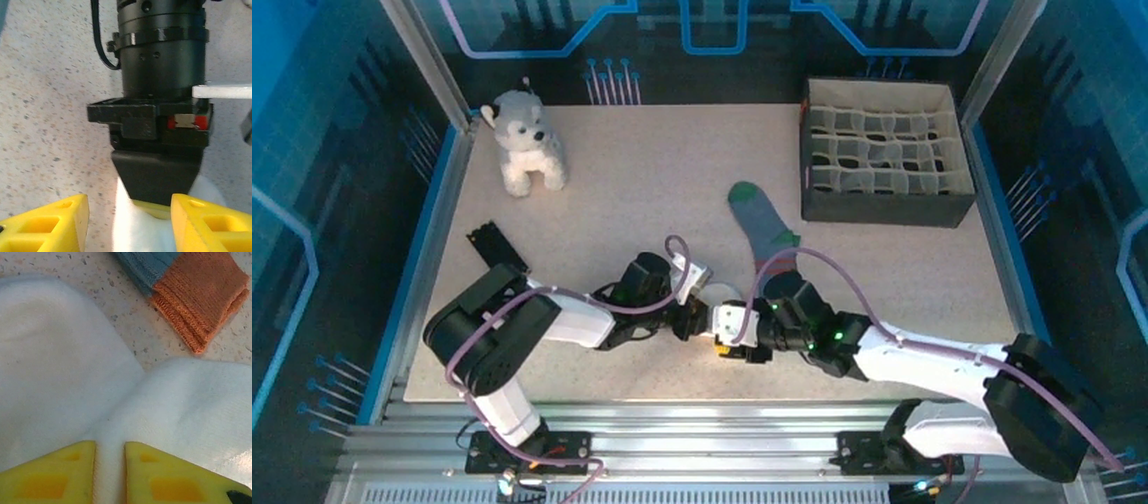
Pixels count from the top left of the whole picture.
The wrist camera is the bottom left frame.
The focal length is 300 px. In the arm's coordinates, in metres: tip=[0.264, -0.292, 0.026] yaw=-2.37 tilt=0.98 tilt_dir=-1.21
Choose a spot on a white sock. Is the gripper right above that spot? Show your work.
White sock: at (14, 373)
Where the gripper would land: (108, 458)
Error right in the picture ≈ -0.029 m
Error up in the picture ≈ 0.027 m
Picture right, in the arm's axes = (cos(yaw), sin(yaw)) = (cos(-2.37), sin(-2.37)) = (-0.717, -0.697)
Picture up, in the arm's axes = (-sin(yaw), cos(yaw)) = (0.697, -0.717)
Move = error right · picture right + error up · picture up = -0.029 · (-0.717, -0.697) + 0.027 · (0.697, -0.717) = (0.040, 0.001) m
Goal = tip + move = (0.264, -0.292) + (0.040, 0.001) = (0.304, -0.291) m
Length of the move = √(0.040² + 0.001²) = 0.040 m
Lined up (within 0.02 m)? 0.040 ≥ 0.02, so no
